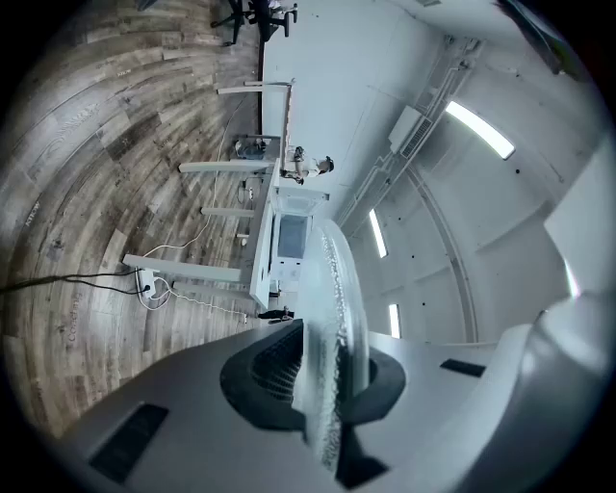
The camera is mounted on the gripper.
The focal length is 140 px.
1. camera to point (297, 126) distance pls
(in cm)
257.1 cm.
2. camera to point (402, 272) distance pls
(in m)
3.082 m.
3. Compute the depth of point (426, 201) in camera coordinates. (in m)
2.325 m.
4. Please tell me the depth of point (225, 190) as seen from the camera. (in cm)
159.2 cm.
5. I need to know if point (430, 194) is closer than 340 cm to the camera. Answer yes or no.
Yes.
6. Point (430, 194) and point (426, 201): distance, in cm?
17.9 cm.
